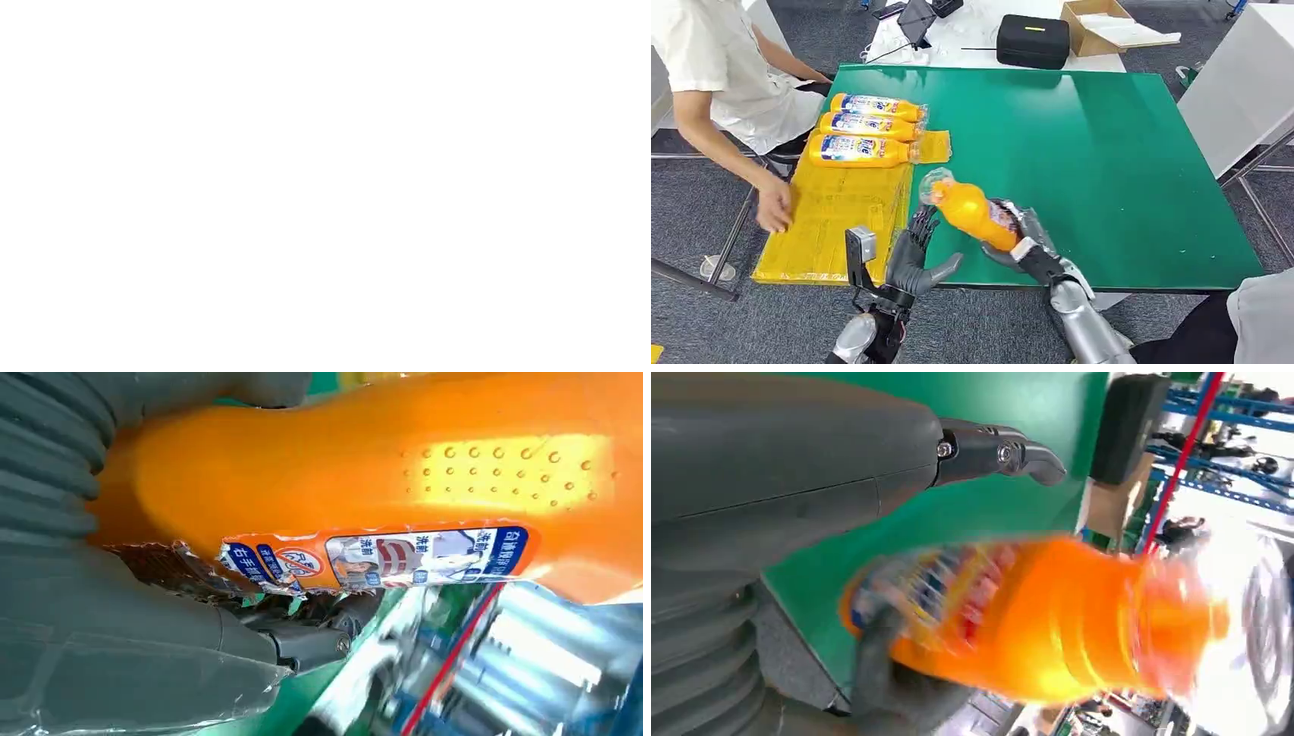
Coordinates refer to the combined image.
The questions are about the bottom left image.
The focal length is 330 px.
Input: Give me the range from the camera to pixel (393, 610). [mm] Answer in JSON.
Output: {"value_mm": 901}
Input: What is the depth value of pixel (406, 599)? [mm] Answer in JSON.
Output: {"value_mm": 890}
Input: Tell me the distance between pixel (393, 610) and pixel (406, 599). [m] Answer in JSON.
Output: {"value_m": 0.045}
